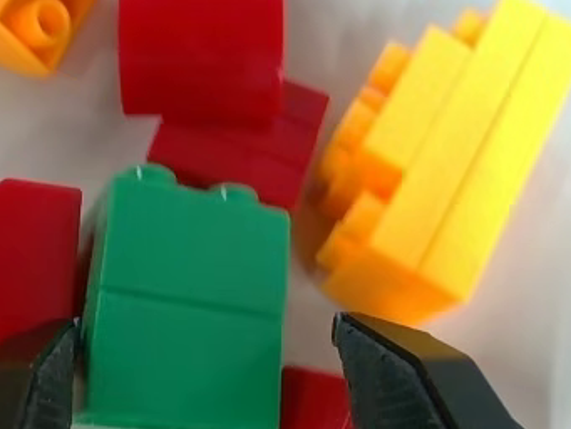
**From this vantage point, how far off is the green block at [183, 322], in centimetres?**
I'd estimate 9.9cm.

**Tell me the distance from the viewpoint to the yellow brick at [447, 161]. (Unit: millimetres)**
Roughly 113mm.

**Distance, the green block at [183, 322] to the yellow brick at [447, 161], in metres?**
They're about 0.050m apart.

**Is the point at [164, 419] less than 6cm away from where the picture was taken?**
No

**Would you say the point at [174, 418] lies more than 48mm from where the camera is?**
Yes

